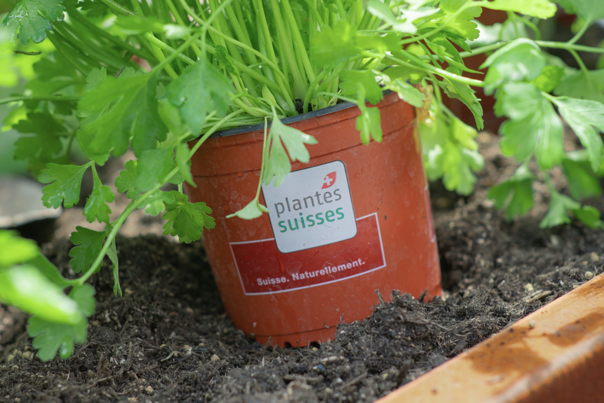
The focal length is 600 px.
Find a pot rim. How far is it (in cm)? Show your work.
Position in the image: (290, 118)
Endpoints: (210, 137), (391, 91)
Span in pixels = sqrt((391 - 210)**2 + (137 - 91)**2) = 187 px
Actual span ~ 9.3 cm
Distance from the camera = focal length * actual span / span in pixels = 600 * 9.3 / 187 = 29.8 cm
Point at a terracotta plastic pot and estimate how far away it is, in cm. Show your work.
Position in the image: (318, 224)
Endpoints: (215, 278), (421, 169)
Span in pixels = sqrt((421 - 215)**2 + (278 - 169)**2) = 233 px
Actual span ~ 12.5 cm
Distance from the camera = focal length * actual span / span in pixels = 600 * 12.5 / 233 = 32.2 cm
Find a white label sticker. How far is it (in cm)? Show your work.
Position in the image: (311, 208)
Endpoints: (273, 232), (348, 184)
Span in pixels = sqrt((348 - 273)**2 + (232 - 184)**2) = 89 px
Actual span ~ 4.6 cm
Distance from the camera = focal length * actual span / span in pixels = 600 * 4.6 / 89 = 31.0 cm
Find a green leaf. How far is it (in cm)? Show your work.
Position in the image: (122, 114)
Endpoints: (89, 155), (156, 77)
Span in pixels = sqrt((156 - 89)**2 + (155 - 77)**2) = 103 px
Actual span ~ 4.5 cm
Distance from the camera = focal length * actual span / span in pixels = 600 * 4.5 / 103 = 26.2 cm
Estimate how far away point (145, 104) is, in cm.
26.4
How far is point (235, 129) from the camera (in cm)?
30.3
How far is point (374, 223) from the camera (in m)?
0.320
